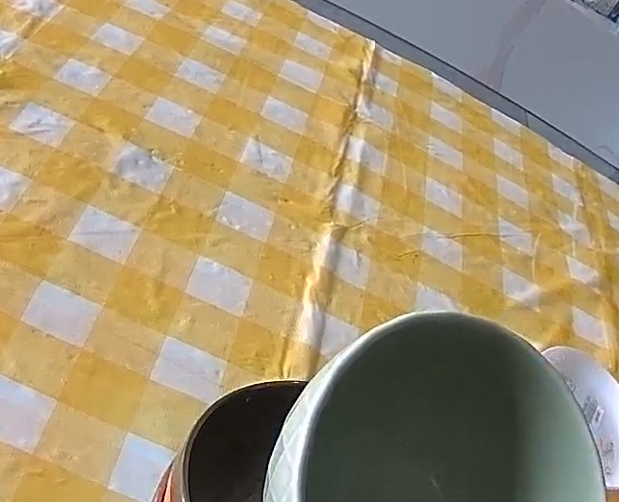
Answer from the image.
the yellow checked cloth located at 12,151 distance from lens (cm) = 36
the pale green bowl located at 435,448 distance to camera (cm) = 18
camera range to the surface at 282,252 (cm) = 39
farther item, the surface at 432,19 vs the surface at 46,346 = surface at 432,19
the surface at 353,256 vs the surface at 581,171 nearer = surface at 353,256
